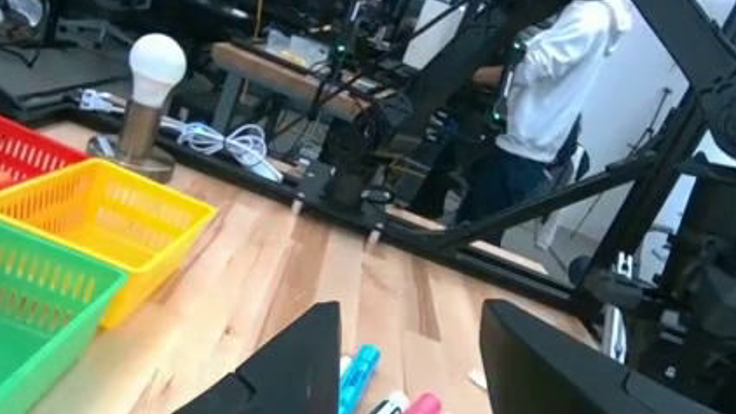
Can you tell how far the surface at 471,55 is from the camera?
Looks like 66.5 cm.
Can you tell how far the surface at 316,198 is from the camera?
Looks like 74.6 cm.
Can you tell how far the surface at 628,297 is from the camera?
Looks like 52.2 cm.
Can you tell how far the surface at 555,282 is from the camera?
Looks like 80.4 cm.
Can you tell how far the surface at 124,283 is from the camera?
Looks like 33.8 cm.
Can you tell how far the surface at 70,212 is from the camera?
Looks like 46.2 cm.
What's the camera's distance to the surface at 232,255?
Roughly 54.9 cm.
